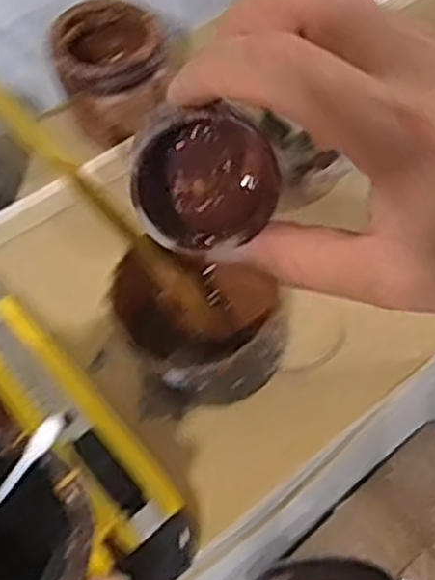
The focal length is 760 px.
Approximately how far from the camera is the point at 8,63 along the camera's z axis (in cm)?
40.2

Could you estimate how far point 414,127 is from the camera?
8.16 inches

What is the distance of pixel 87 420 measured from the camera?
31.6 centimetres

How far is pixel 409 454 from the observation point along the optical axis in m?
1.358

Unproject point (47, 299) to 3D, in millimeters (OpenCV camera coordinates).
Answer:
(-75, 3, 359)

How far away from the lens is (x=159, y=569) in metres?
0.291

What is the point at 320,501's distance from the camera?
4.200ft

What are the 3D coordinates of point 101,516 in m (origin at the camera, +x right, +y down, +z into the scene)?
(-0.042, 0.084, 0.298)

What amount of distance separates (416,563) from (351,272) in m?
1.165

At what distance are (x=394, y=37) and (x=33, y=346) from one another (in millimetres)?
201

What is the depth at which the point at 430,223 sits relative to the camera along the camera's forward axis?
22.2cm

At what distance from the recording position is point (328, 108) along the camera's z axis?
0.685ft

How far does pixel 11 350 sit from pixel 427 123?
0.208 meters

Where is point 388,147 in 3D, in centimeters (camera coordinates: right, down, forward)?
(4.9, -4.1, 21.0)

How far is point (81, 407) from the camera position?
0.321 metres
